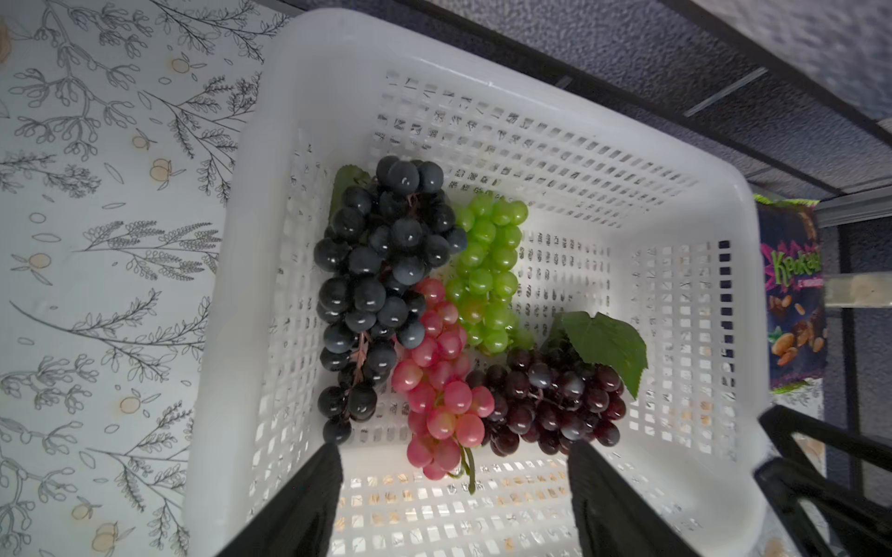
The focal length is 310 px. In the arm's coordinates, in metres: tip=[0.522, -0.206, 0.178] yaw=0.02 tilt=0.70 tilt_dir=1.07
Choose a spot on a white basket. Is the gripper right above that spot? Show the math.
White basket: at (639, 246)
Spot straight below the gripper: (380, 383)
Gap right in the image: about 0.250 m
Gap up in the image: about 0.104 m
Image right, in the arm's axes = (cos(yaw), sin(yaw)) = (cos(0.02), sin(0.02)) = (1.000, 0.020)
Image up, in the arm's axes = (-sin(yaw), cos(yaw)) = (-0.020, 1.000)
Move = gap right * image right + gap up * image up = 0.250 * (1.000, 0.020) + 0.104 * (-0.020, 1.000) = (0.248, 0.109) m
Target = tip + move = (0.522, -0.206) + (0.248, 0.109) = (0.770, -0.097) m
Length of the move = sqrt(0.248^2 + 0.109^2) = 0.271 m
Lined up (within 0.02 m)? 0.271 >= 0.02, so no
